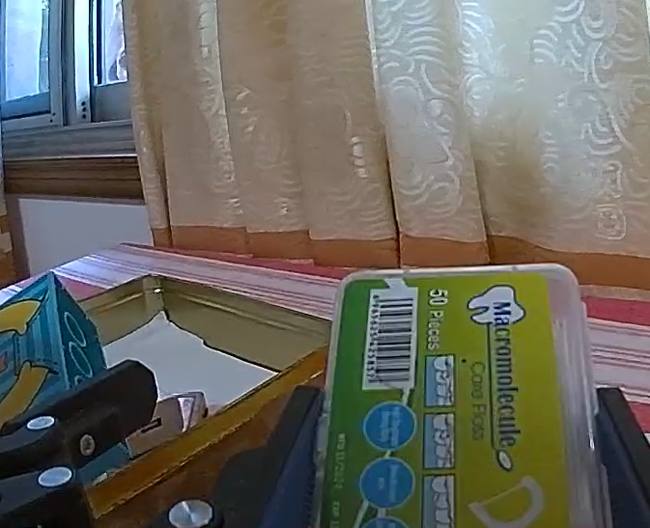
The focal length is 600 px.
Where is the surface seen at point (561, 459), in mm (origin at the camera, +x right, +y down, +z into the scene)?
(39, 34, 91)

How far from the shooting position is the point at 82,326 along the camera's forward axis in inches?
7.19

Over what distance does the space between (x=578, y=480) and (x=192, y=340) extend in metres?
0.36

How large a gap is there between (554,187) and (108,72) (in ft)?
2.65

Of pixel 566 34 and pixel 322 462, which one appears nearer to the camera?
pixel 322 462

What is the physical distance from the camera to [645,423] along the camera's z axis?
287 millimetres

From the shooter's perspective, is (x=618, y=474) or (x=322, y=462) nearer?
(x=618, y=474)

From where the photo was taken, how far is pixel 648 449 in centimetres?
8.4

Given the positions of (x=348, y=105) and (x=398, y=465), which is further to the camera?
(x=348, y=105)

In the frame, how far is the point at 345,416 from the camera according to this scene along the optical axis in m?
0.11

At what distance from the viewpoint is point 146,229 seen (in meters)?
0.81

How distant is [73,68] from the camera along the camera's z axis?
0.92 m

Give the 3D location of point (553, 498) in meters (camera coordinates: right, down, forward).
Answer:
(0.036, 0.039, 0.087)

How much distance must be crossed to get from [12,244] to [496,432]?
1085 mm

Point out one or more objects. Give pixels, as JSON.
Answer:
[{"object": "clear floss pick box", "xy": [458, 452]}]

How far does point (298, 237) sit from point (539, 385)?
52.5 cm

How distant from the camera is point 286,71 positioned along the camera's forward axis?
56.6 cm

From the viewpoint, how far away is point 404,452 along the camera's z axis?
0.10m
